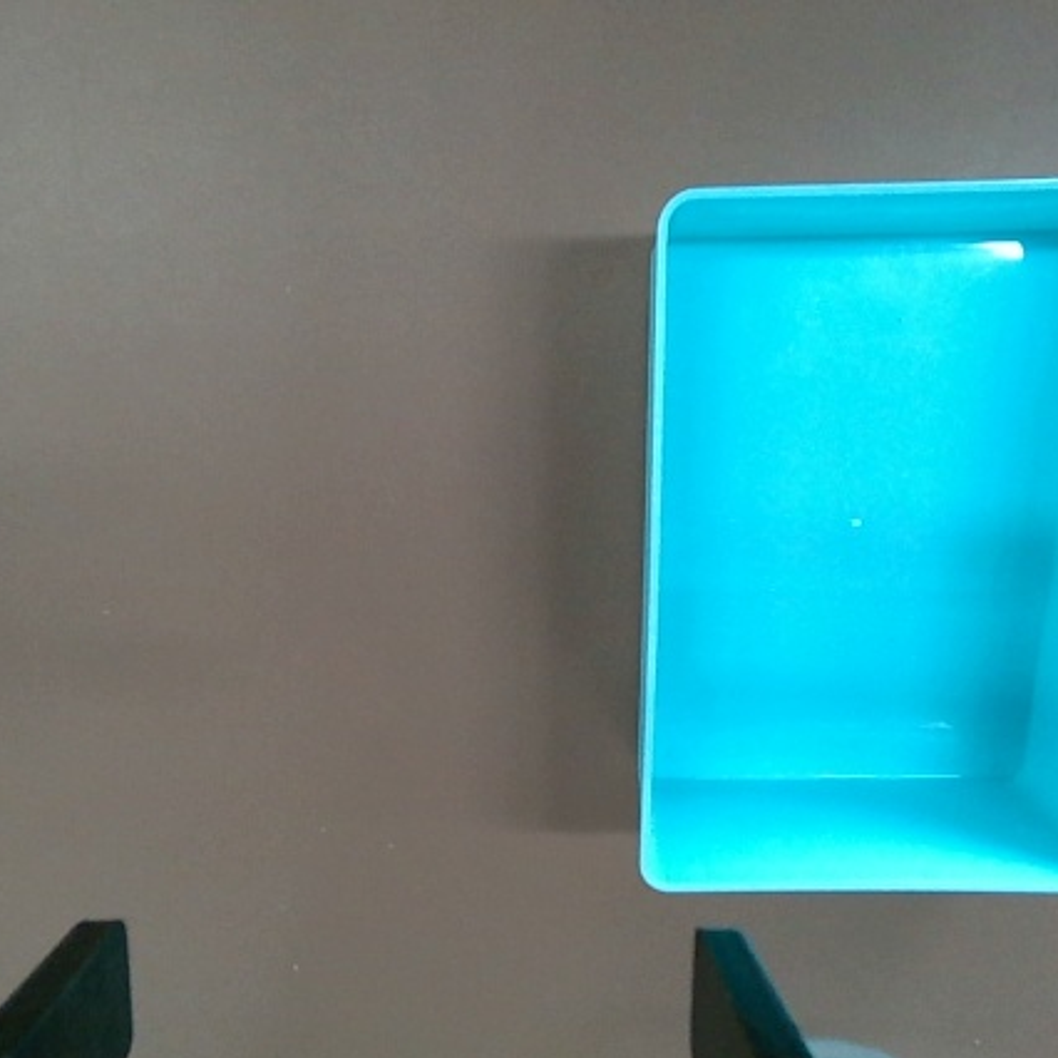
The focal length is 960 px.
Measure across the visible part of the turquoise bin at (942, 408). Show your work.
Actual size ≈ 31.8 cm
Edges: (945, 887), (963, 184)
Size in pixels = √((963 − 945)² + (887 − 184)²) = 703 px
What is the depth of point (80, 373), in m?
0.513
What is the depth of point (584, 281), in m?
0.487
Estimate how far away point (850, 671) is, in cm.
53.4
